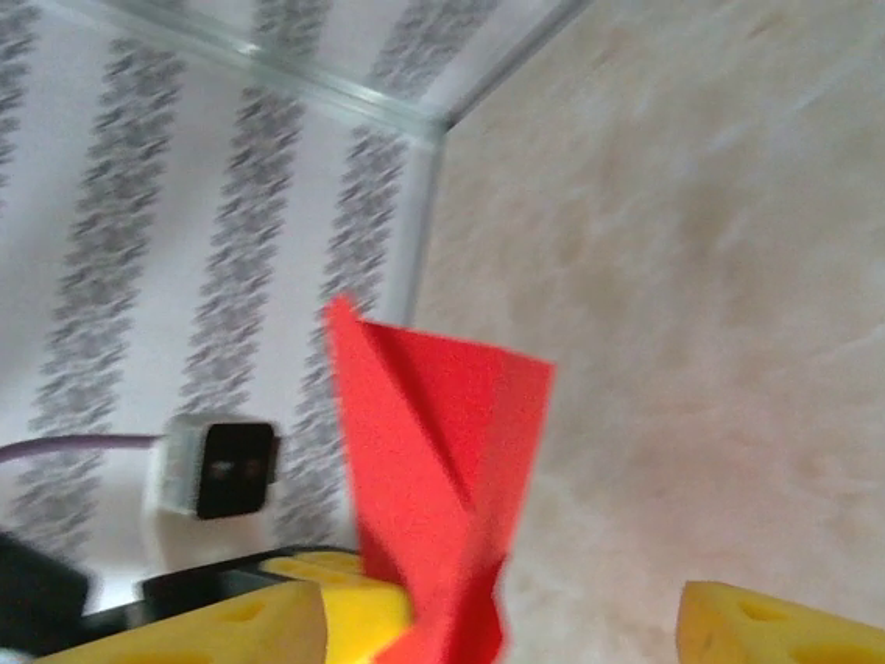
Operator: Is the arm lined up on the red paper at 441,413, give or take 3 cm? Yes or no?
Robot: no
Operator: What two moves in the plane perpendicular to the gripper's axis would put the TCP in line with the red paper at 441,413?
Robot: left: 0.021 m, down: 0.036 m
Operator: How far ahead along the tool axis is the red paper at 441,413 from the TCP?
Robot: 0.128 m
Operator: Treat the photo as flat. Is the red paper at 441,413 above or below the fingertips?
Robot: above
